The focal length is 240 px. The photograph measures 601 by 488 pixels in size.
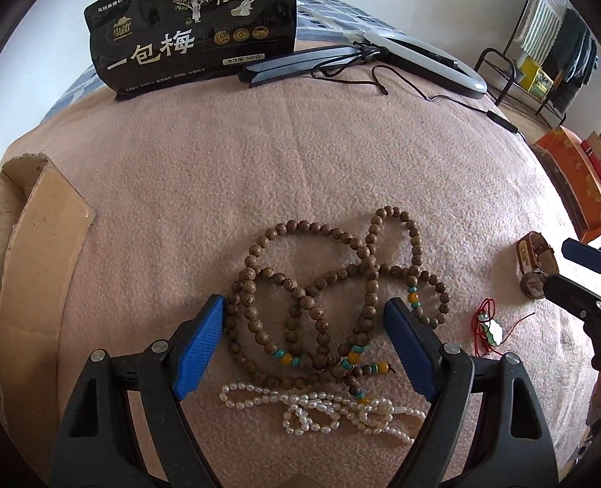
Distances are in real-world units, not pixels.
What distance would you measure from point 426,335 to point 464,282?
0.254 feet

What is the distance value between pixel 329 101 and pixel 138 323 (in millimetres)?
231

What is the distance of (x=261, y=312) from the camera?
0.370 ft

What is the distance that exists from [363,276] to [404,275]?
0.024 m

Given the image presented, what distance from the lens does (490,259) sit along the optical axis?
0.135m

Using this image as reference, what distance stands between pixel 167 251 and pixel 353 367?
119 millimetres

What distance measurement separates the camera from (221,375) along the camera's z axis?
9.9cm

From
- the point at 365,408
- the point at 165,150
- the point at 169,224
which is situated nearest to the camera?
the point at 365,408

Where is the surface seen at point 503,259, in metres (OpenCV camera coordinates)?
(0.158, 0.014, 0.135)

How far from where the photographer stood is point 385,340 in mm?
111

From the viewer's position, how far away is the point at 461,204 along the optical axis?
153 millimetres

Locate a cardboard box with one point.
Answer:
(36, 239)

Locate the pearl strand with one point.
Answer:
(322, 407)

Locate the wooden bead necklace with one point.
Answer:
(333, 285)

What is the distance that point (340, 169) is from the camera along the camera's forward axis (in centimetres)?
15.6

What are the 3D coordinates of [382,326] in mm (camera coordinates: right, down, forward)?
(43, 44, 114)

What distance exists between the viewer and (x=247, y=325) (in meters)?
0.104

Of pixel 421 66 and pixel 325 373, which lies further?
pixel 421 66

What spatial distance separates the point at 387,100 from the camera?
0.206 meters

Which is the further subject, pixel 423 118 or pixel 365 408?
pixel 423 118
